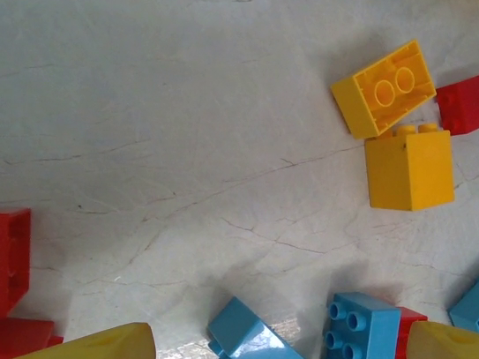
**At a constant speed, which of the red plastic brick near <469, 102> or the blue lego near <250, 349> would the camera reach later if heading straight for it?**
the red plastic brick

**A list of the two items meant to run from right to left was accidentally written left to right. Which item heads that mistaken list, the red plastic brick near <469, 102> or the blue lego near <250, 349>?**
the blue lego

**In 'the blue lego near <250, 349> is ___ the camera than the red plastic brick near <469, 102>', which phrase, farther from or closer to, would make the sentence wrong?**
farther from

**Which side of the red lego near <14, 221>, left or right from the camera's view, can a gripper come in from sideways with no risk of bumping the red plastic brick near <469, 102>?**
left

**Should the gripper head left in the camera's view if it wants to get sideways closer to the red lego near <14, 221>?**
yes

